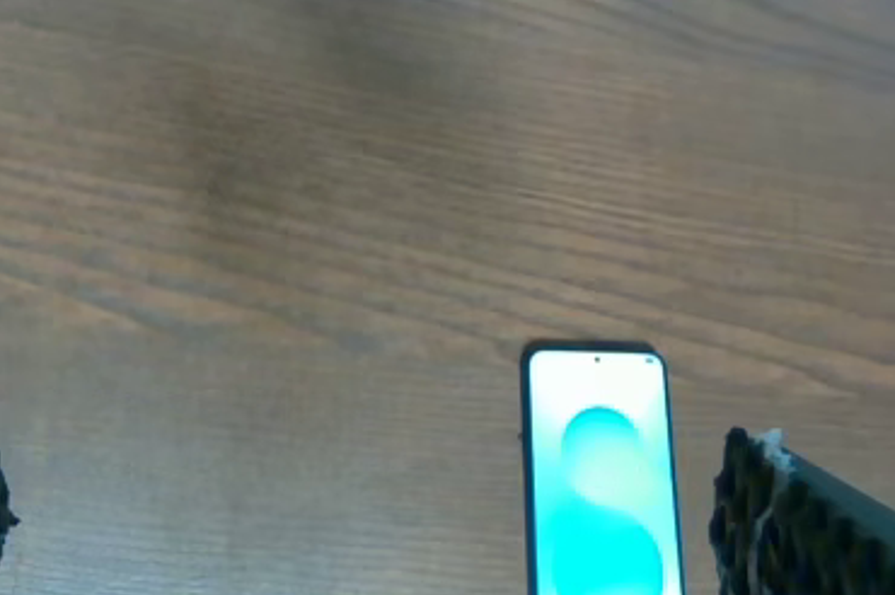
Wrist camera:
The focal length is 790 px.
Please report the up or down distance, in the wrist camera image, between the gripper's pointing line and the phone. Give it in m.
down 0.220 m
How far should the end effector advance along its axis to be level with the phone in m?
0.201 m
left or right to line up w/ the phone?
right
